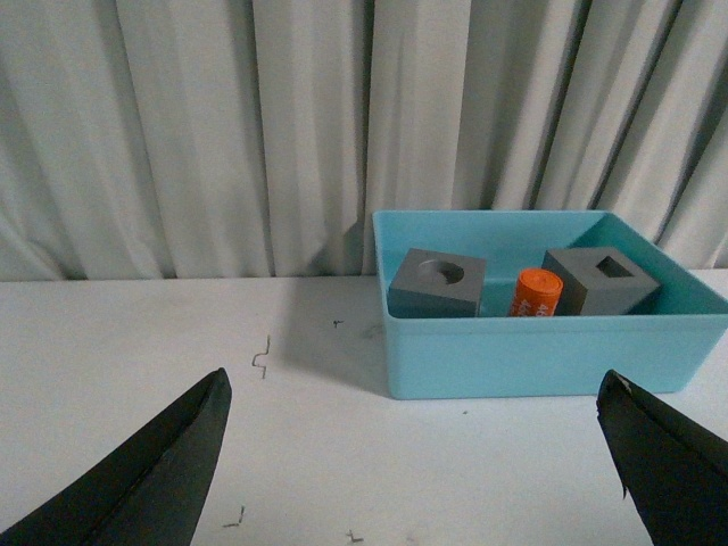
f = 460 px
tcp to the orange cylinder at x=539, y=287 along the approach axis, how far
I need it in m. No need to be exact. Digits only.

0.30

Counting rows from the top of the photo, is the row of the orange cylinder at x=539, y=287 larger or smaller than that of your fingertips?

smaller

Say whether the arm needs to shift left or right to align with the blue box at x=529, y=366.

right

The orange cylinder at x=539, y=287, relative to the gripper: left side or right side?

right

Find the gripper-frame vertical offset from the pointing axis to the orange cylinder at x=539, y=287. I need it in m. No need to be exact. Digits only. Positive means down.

0.16

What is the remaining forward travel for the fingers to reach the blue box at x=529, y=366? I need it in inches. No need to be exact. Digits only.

10

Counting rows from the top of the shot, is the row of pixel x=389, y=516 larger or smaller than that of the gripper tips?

larger

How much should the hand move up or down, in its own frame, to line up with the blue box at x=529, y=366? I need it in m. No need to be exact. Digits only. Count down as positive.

0.21

